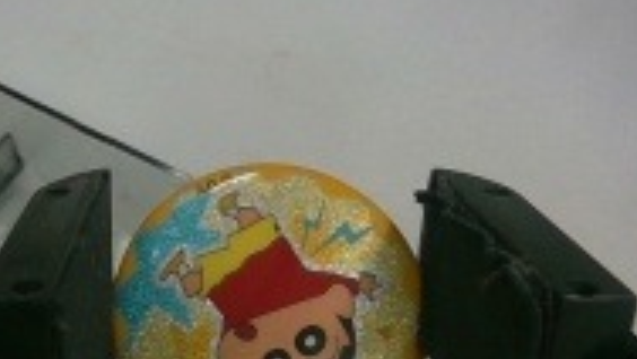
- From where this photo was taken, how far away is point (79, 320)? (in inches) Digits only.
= 2.9
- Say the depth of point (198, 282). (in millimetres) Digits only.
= 89
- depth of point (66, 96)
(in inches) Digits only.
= 9.4
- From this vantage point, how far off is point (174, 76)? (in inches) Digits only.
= 9.7
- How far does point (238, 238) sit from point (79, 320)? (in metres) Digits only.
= 0.024
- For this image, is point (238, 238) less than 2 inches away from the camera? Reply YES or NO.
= NO
